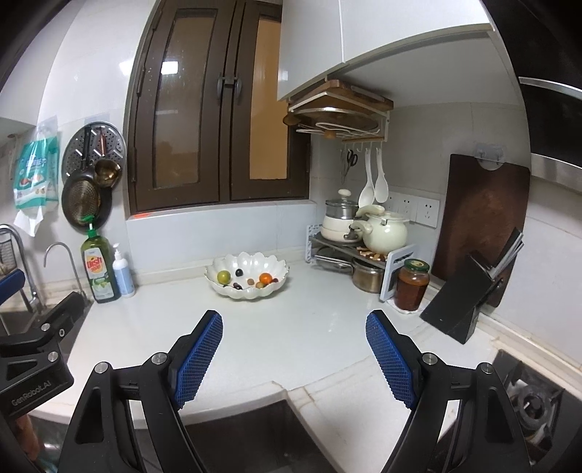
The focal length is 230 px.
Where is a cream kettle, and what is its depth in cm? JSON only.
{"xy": [385, 232], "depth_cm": 66.6}
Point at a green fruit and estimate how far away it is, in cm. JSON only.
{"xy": [223, 276], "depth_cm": 72.5}
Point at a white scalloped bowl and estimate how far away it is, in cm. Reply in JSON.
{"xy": [255, 265], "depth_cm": 84.7}
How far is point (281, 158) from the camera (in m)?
0.908
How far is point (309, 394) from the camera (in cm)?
36.0
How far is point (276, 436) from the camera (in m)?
0.424
